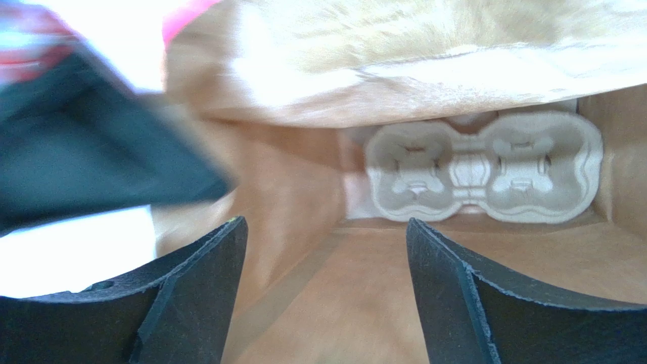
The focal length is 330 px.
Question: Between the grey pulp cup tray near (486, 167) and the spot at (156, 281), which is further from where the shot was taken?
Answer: The grey pulp cup tray near (486, 167)

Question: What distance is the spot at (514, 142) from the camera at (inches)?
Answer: 14.1in

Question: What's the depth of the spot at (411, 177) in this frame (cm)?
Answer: 43.3cm

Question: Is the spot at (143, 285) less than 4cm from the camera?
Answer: No

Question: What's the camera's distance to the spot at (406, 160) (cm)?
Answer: 43.2cm

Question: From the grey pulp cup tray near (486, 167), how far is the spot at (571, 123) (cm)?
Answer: 9.1cm

